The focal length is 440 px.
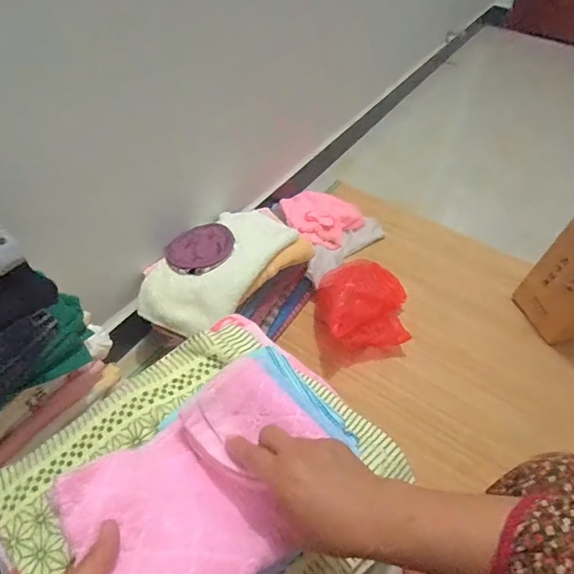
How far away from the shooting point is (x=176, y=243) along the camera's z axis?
2.980ft

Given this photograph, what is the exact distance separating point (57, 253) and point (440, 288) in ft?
2.747

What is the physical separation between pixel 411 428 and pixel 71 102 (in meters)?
0.876

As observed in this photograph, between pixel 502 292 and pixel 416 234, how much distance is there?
10.07 inches

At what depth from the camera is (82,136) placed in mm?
830

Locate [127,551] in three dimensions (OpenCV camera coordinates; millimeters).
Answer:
(-117, 194, 322)

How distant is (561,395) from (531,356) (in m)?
0.098

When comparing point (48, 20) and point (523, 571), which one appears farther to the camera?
point (48, 20)

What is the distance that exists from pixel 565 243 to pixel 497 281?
0.183 m

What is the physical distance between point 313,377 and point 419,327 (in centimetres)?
48.8

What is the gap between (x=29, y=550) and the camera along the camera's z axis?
41.9 cm

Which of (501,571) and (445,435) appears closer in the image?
(501,571)

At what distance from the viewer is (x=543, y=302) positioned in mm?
1007

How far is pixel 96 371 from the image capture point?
0.648m

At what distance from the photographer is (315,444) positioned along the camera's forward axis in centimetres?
37.3

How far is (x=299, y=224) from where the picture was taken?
1139 mm

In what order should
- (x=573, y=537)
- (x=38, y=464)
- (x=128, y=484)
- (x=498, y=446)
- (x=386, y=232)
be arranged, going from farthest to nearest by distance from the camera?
(x=386, y=232) > (x=498, y=446) > (x=38, y=464) > (x=128, y=484) > (x=573, y=537)

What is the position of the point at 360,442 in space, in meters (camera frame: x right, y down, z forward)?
(0.085, 0.179, 0.505)

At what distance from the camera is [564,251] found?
2.949 feet

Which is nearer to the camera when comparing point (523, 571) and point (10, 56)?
point (523, 571)

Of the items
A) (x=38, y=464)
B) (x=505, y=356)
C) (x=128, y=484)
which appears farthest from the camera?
(x=505, y=356)

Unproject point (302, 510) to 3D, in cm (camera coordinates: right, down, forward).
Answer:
(1.2, 17.1, 33.6)

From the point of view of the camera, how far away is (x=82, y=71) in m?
0.796
